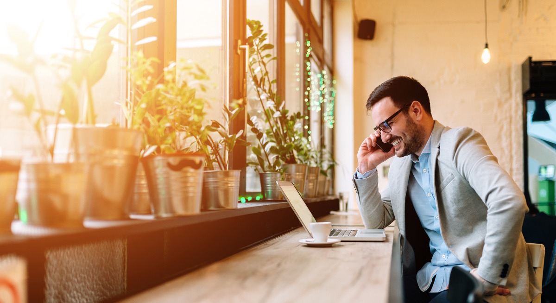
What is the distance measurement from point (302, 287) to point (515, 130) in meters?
5.69

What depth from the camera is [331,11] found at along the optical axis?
5996mm

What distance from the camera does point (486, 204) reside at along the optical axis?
5.65ft

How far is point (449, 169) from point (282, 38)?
1.59 m

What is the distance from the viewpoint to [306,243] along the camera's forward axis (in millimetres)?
1828

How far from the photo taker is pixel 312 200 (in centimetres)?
290

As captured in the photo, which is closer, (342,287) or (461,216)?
(342,287)

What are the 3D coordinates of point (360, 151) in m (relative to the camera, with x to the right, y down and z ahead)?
(0.44, 0.00, 2.49)

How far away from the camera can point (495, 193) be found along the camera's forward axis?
1.67 metres

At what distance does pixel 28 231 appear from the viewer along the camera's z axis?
815 mm

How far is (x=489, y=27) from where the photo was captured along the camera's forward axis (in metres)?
6.08

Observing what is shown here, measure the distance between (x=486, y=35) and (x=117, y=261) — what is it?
19.8 ft

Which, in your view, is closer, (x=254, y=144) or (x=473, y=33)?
(x=254, y=144)

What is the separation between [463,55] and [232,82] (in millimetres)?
4791

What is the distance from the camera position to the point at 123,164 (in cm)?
101

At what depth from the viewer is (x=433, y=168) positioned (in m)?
2.02

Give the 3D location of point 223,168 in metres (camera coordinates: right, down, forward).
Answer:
(-0.20, 0.06, 1.76)

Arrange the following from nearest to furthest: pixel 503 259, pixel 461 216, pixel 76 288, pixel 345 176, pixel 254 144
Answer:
pixel 76 288, pixel 503 259, pixel 461 216, pixel 254 144, pixel 345 176

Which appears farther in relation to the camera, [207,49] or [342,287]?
[207,49]

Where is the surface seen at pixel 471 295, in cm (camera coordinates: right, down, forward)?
(34, 25, 82)

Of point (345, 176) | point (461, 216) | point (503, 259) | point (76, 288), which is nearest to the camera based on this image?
point (76, 288)

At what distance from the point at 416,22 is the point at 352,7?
100cm

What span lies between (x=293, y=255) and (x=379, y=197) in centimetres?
98
